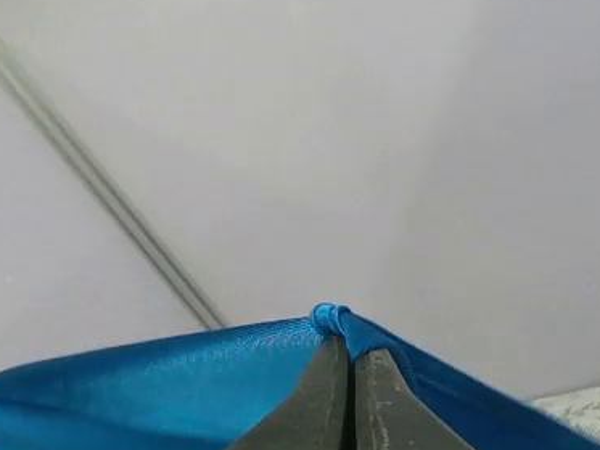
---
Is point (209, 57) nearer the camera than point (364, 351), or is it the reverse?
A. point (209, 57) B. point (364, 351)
B. point (364, 351)
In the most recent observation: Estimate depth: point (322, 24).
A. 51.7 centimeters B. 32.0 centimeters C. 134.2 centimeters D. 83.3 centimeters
D. 83.3 centimeters
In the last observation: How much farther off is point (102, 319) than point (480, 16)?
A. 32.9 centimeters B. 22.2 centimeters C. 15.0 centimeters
A. 32.9 centimeters
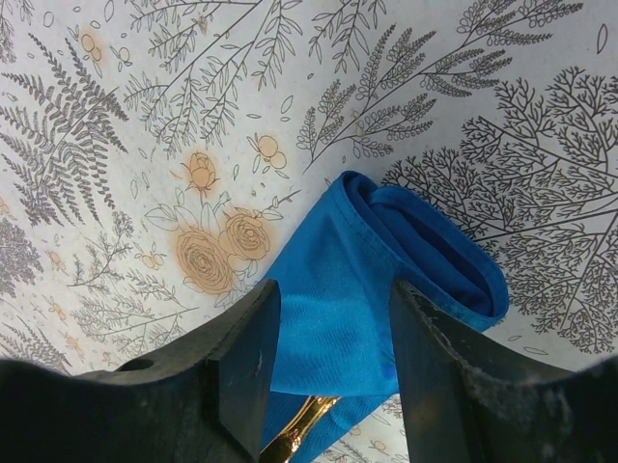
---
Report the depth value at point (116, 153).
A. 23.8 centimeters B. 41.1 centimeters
A. 23.8 centimeters
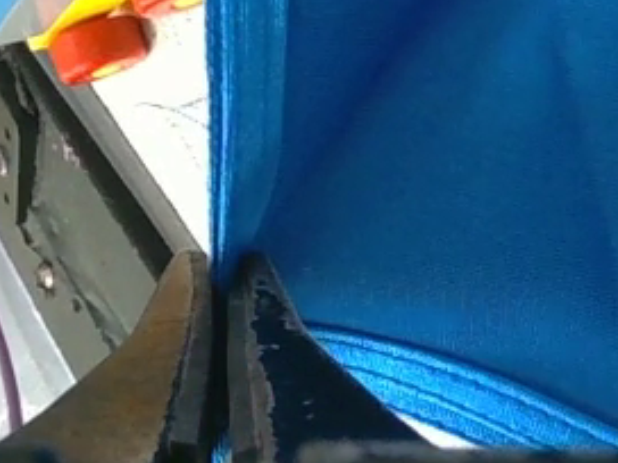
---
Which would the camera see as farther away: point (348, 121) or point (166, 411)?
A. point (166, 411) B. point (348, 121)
B. point (348, 121)
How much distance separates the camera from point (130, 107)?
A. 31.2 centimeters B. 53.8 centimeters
A. 31.2 centimeters
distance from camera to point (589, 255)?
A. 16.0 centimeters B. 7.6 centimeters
A. 16.0 centimeters
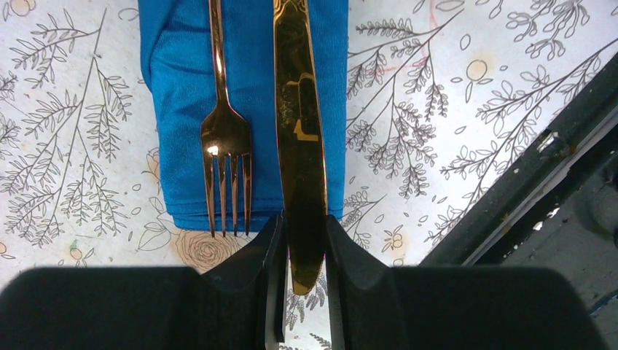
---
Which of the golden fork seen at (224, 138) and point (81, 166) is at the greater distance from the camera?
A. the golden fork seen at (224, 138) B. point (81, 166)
B. point (81, 166)
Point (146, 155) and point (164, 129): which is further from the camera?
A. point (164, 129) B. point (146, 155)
B. point (146, 155)
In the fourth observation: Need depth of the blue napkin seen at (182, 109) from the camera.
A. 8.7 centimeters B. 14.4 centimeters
B. 14.4 centimeters
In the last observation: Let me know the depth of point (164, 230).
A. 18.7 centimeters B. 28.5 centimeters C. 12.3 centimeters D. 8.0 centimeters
A. 18.7 centimeters
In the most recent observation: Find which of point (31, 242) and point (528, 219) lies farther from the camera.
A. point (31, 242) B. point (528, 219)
A. point (31, 242)
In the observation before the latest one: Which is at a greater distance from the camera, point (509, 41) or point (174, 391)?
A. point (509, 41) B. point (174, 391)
A. point (509, 41)
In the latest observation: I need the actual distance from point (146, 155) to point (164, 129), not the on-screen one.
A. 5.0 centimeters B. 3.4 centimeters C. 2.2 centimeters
B. 3.4 centimeters
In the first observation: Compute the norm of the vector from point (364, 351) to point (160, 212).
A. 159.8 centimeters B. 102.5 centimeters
B. 102.5 centimeters
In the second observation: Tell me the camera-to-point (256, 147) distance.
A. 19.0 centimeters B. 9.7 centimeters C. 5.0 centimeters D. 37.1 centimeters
A. 19.0 centimeters
